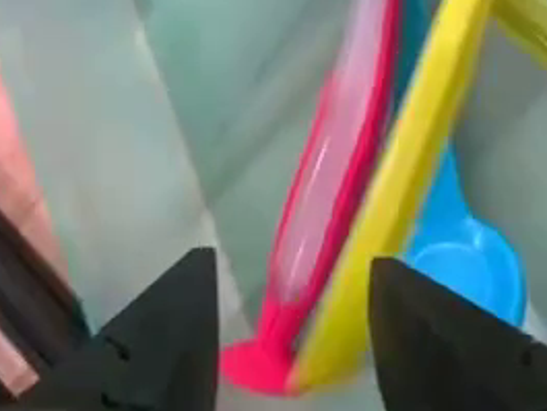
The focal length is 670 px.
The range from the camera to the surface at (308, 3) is 21.8cm.
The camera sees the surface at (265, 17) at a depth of 22.6cm.
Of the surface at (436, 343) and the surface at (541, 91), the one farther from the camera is the surface at (541, 91).
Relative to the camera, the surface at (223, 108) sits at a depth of 23.0cm.
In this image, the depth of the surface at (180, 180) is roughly 22.9cm.
